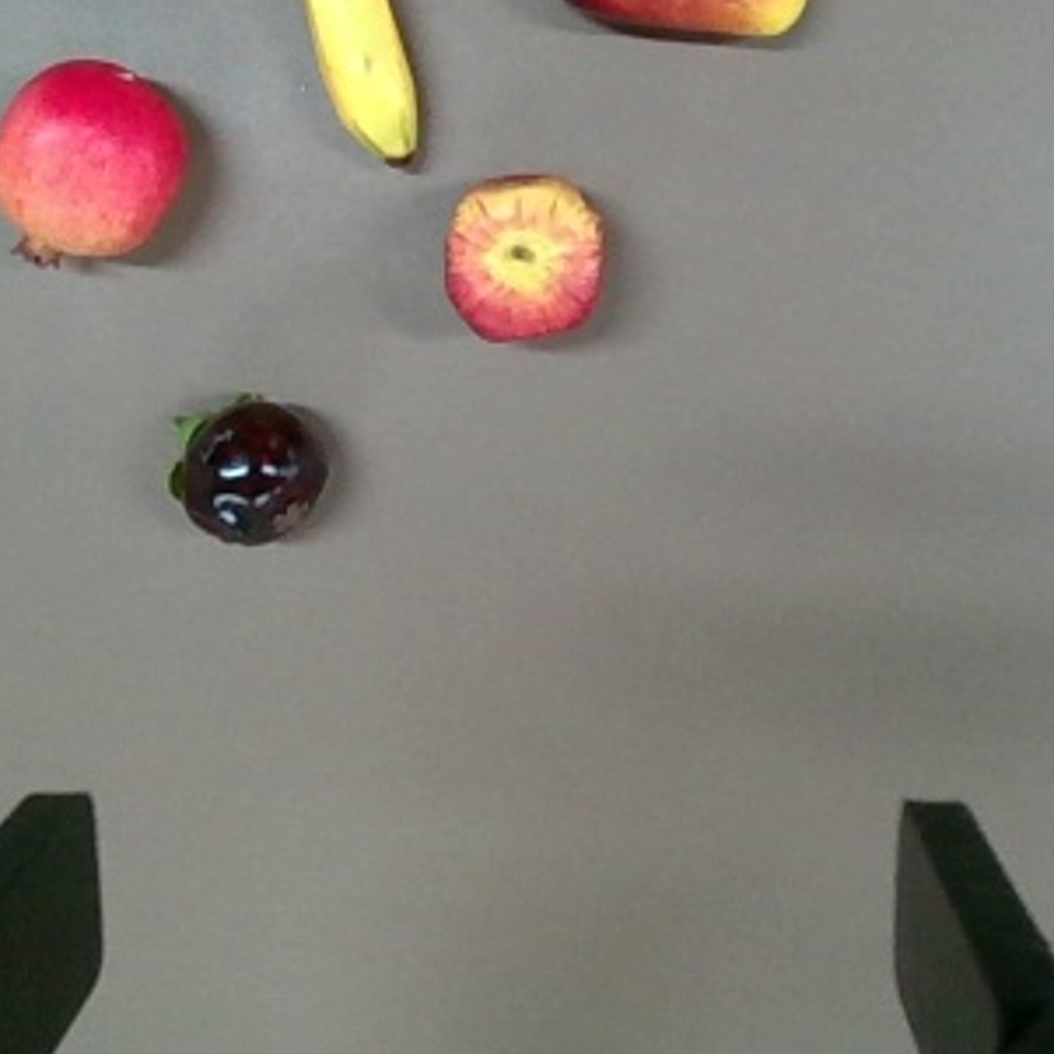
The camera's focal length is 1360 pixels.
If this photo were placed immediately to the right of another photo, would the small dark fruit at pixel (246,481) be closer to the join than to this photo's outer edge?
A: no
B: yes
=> B
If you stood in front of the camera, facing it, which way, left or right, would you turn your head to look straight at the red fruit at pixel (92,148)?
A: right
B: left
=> A
